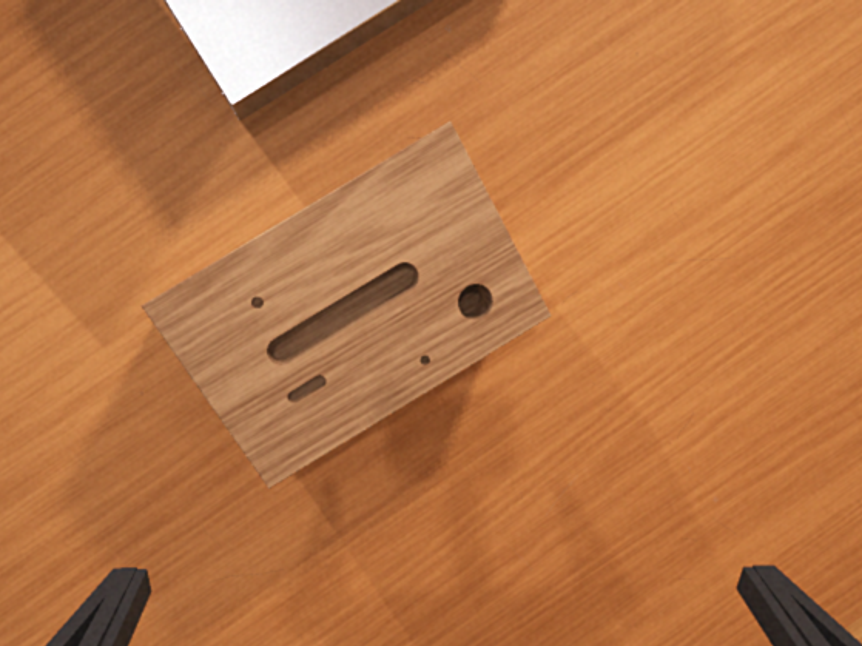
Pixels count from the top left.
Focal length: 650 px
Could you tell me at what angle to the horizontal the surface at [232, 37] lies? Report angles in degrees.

0 degrees.

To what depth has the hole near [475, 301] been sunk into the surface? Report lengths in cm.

2 cm.

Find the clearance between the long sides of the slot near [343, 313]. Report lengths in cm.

1 cm.

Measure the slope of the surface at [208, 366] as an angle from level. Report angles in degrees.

0 degrees.

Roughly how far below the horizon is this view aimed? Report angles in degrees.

76 degrees.

